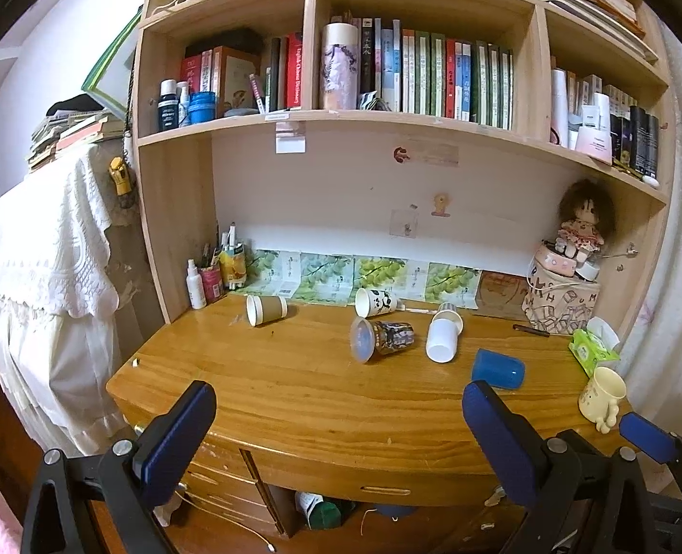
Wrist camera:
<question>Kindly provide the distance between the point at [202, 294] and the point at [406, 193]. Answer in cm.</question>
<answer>About 59.0 cm</answer>
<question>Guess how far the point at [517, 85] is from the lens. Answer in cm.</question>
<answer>About 41.3 cm</answer>
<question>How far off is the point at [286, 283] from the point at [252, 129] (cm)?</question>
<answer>About 45.8 cm</answer>
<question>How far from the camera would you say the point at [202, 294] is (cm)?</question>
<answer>About 72.1 cm</answer>
